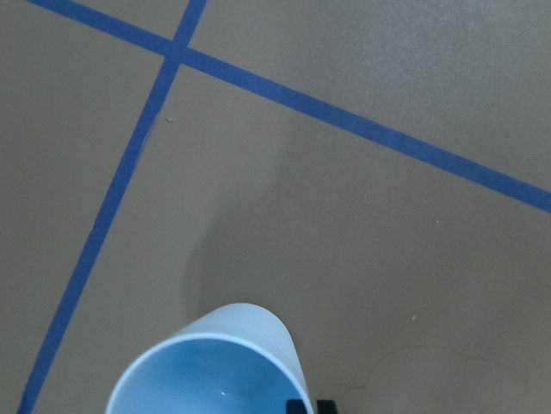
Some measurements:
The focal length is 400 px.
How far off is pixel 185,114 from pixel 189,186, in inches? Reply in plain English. Just about 1.6in.
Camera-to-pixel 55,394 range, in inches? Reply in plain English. It's 9.2in away.
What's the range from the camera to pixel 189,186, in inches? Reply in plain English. 9.0in or so.
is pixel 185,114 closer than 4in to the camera Nope
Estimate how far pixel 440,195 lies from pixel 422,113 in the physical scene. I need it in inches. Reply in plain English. Approximately 1.8in.
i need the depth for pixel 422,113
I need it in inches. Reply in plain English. 8.5in.
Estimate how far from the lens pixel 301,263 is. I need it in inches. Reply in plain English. Approximately 8.7in.
